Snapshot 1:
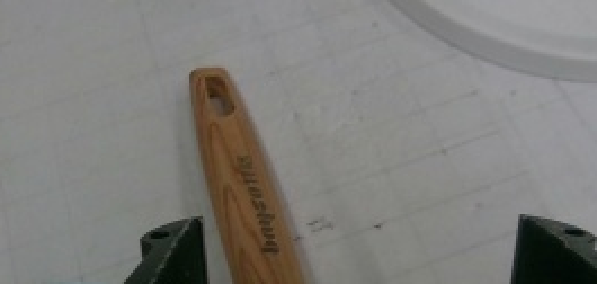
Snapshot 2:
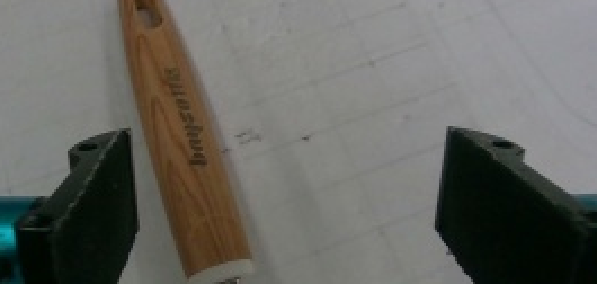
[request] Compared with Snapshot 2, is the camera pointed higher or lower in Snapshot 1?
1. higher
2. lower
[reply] 1
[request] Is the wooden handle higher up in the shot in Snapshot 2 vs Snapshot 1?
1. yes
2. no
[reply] 1
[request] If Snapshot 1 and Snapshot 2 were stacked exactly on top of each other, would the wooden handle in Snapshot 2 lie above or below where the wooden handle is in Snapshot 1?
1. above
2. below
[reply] 1
